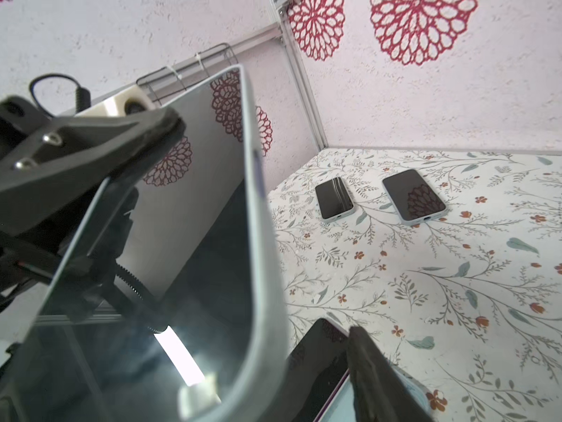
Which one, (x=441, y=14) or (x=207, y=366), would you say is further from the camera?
(x=441, y=14)

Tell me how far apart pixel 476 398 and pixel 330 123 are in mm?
734

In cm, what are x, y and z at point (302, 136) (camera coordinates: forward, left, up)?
(83.9, -8.0, 24.9)

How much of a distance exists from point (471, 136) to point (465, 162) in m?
0.092

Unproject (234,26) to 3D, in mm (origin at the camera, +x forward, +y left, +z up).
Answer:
(642, 125, 472)

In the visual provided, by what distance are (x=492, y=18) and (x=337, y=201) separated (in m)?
0.398

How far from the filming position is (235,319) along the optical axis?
103 millimetres

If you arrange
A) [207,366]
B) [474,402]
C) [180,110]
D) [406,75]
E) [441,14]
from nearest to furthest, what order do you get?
[207,366] < [180,110] < [474,402] < [441,14] < [406,75]

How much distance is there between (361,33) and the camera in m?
0.549

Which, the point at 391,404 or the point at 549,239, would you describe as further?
the point at 549,239

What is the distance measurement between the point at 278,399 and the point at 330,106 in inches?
28.53

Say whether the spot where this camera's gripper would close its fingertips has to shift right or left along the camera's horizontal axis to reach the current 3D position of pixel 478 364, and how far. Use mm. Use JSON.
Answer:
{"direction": "right", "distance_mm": 187}

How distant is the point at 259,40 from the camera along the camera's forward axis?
0.666 m

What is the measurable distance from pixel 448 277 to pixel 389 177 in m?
0.250

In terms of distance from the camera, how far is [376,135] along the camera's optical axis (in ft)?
2.207

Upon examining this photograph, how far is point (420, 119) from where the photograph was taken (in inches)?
21.63

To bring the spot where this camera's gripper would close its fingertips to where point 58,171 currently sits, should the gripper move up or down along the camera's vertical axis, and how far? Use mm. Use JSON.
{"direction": "up", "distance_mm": 64}

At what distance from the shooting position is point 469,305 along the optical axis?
259 millimetres

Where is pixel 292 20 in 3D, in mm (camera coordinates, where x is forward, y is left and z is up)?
(685, -35, 527)

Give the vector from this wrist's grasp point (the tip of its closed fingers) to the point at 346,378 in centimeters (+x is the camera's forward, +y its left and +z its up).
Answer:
(16.4, -6.6, -12.4)

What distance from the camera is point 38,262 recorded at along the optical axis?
0.122 metres

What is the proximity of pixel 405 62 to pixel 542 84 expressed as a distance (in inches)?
9.65

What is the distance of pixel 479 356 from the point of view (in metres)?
0.223

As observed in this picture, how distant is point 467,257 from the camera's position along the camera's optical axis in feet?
0.985

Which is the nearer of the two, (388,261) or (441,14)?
(388,261)

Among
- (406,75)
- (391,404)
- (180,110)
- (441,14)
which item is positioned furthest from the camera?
(406,75)

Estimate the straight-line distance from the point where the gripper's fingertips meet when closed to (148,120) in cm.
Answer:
11.4
